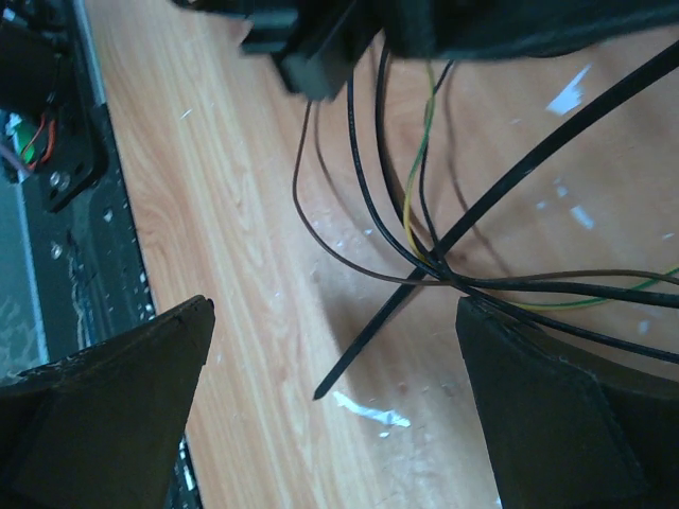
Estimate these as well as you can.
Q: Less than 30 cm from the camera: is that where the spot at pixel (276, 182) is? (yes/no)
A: Yes.
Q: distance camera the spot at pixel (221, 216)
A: 21.9 cm.
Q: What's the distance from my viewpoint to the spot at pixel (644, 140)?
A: 12.9 cm.
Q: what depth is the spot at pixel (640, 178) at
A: 12.9 cm.
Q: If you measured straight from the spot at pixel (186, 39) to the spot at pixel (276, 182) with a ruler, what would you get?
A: 12.0 cm.
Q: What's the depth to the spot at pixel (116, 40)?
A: 28.5 cm.
